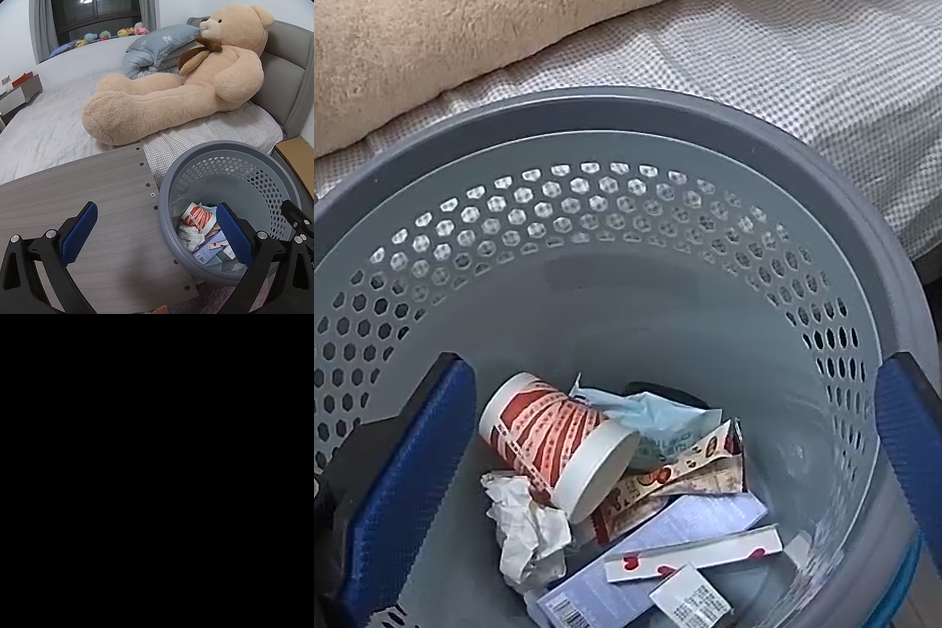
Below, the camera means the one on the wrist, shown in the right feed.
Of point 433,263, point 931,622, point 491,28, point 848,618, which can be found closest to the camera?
point 848,618

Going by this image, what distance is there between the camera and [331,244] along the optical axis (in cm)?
25.9

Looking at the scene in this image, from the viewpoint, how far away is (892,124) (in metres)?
0.48

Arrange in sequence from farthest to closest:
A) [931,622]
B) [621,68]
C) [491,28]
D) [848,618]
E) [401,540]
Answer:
[931,622] > [621,68] > [491,28] > [848,618] > [401,540]

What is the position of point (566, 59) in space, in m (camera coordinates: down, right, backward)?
(-0.223, -0.058, -0.519)

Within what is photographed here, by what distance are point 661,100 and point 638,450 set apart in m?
0.22

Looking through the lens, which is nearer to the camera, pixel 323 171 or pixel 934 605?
pixel 323 171

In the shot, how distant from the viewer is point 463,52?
1.541 feet

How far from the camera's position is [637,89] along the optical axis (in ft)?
0.86

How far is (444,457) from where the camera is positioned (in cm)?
10.3

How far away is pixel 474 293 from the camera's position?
33.7cm

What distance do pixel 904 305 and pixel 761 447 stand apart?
22.1 centimetres

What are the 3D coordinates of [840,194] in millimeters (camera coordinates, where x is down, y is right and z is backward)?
(-42, 76, -211)

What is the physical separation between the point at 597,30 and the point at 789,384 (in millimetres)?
390

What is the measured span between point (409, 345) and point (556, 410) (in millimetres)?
95

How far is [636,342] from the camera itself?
399mm

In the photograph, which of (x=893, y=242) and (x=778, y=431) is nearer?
(x=893, y=242)

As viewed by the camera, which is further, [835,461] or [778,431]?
[778,431]

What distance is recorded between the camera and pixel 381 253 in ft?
0.93

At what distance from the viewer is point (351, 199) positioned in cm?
25.9

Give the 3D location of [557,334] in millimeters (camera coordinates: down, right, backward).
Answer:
(13, -43, -383)

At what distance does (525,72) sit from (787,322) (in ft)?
1.17

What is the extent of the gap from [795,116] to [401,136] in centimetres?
33.1
